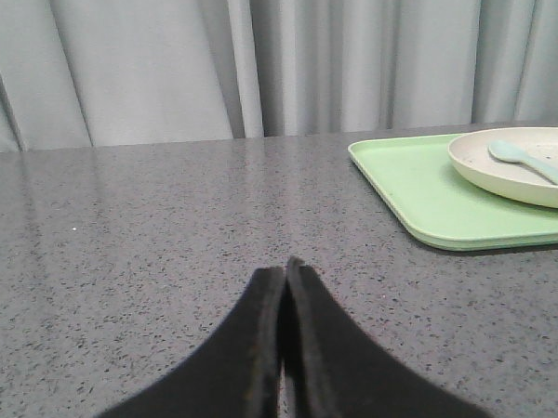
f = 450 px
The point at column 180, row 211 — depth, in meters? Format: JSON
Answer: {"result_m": 0.410}
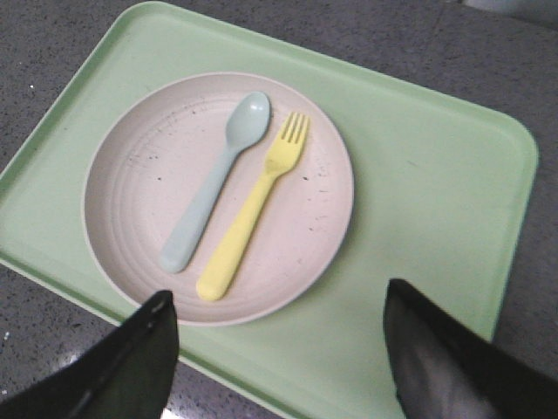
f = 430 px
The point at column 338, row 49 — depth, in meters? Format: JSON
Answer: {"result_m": 0.384}
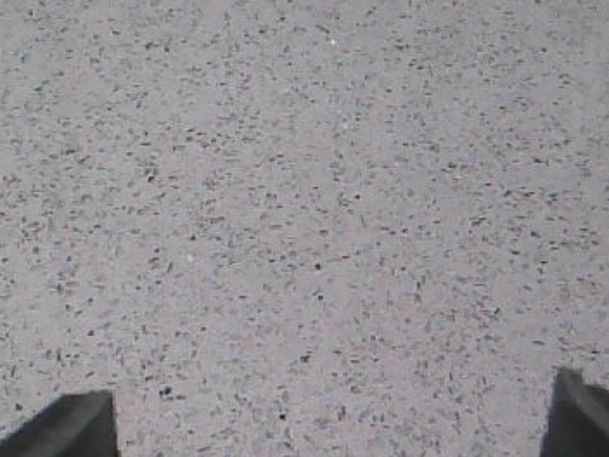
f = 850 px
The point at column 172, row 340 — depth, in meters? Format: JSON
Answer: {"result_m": 0.245}
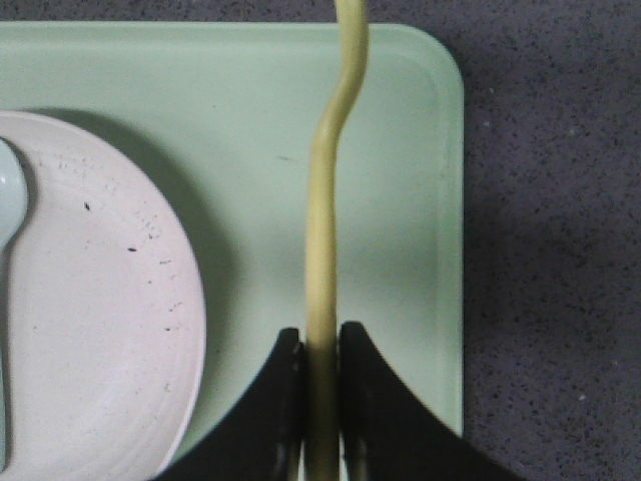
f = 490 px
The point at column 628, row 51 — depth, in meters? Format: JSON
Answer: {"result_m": 0.235}
